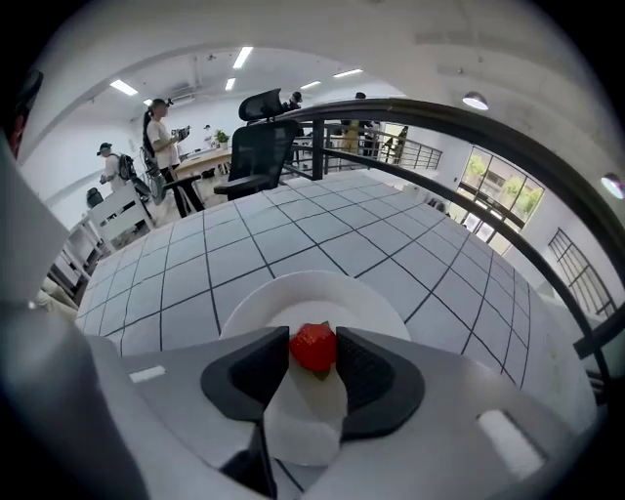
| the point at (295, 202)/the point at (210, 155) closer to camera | point at (295, 202) |
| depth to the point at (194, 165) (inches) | 38.5 |
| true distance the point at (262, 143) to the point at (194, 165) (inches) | 30.2 |
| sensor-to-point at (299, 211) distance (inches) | 10.4 |
